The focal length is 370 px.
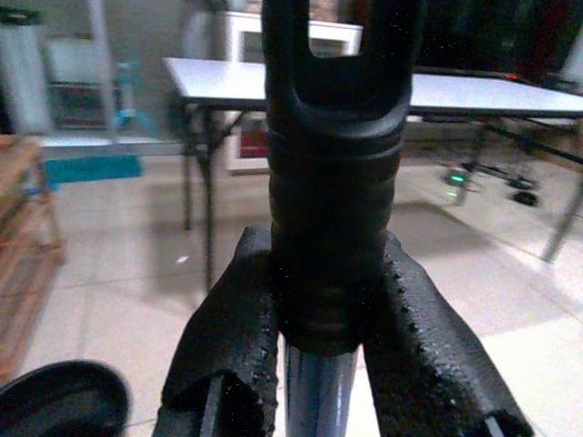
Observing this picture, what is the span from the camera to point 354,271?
0.223ft

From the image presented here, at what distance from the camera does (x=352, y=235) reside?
0.064 meters

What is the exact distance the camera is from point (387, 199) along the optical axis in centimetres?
6.5

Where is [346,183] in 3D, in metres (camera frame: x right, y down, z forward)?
(0.009, -0.005, 0.059)

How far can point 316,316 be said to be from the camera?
0.243ft

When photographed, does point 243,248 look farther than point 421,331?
Yes

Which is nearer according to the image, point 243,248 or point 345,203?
point 345,203

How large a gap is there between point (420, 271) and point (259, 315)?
0.035 metres

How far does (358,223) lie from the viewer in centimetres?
6.3

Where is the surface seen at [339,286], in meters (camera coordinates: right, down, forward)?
(0.009, 0.014, 0.069)

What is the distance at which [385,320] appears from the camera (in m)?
0.070

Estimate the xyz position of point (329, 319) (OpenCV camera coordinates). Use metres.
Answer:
(0.008, 0.021, 0.074)

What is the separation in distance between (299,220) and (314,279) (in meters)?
0.012

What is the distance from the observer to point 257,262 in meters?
0.078

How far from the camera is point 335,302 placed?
72 mm

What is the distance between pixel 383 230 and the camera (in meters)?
0.068

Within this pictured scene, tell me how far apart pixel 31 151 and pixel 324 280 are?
1220 mm

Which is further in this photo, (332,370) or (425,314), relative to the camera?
(332,370)

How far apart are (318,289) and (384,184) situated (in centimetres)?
2.4

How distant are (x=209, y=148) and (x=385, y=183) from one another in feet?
2.796
